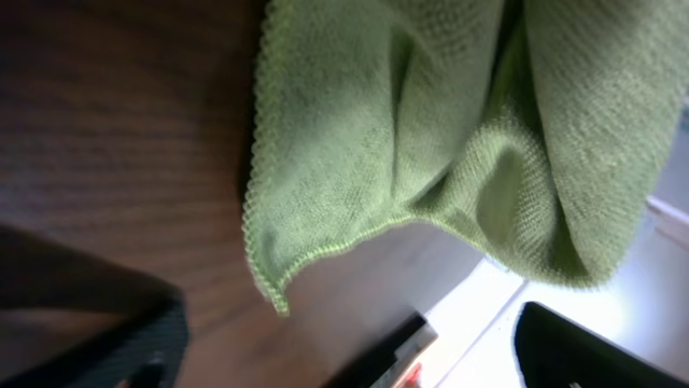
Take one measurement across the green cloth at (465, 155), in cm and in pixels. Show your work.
Real size ≈ 10.0 cm
Edges: (254, 155), (665, 155)
Size in the image = 665 - 254 = 411 px
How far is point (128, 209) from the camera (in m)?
0.069
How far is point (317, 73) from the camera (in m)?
0.077
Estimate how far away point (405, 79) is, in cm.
9.8
